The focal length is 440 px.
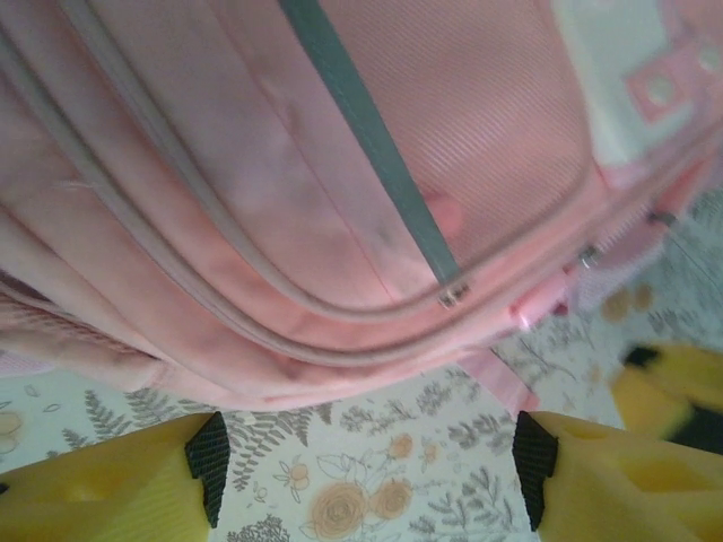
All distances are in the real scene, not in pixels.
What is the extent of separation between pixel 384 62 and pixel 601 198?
12.4 cm

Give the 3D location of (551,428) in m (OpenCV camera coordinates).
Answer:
(0.034, 0.029, 0.080)

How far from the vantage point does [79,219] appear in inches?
5.65

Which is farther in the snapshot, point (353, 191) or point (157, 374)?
point (157, 374)

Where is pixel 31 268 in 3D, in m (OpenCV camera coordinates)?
(-0.111, -0.001, 0.144)

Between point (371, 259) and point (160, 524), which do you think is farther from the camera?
point (371, 259)

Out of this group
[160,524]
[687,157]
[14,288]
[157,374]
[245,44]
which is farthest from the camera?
[687,157]

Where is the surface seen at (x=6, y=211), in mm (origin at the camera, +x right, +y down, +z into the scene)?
(-115, -19, 140)

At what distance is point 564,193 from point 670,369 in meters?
0.12

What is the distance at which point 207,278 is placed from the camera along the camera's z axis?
0.497ft

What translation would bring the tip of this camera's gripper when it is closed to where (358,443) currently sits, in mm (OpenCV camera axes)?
(-6, 79, 196)

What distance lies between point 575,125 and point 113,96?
0.17 m

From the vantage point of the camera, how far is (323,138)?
5.58 inches

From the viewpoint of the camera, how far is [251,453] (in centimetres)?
25.8

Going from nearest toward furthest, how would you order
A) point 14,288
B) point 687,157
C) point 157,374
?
point 14,288, point 157,374, point 687,157

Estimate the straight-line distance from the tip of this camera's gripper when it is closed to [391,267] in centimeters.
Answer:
7.7

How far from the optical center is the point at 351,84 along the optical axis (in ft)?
0.44

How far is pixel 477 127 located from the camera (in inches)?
6.69

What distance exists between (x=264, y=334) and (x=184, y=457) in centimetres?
8.7

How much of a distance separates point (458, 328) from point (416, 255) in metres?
0.04

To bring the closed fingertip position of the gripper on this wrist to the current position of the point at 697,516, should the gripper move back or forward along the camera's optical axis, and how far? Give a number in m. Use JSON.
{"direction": "back", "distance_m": 0.035}

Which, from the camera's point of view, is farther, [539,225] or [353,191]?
[539,225]

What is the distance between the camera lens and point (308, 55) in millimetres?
134

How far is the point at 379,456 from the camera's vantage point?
0.30 metres

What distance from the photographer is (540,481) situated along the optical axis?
84 mm

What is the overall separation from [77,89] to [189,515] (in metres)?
0.12

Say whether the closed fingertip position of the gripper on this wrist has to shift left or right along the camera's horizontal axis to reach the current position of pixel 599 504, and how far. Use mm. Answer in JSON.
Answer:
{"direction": "right", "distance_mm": 32}
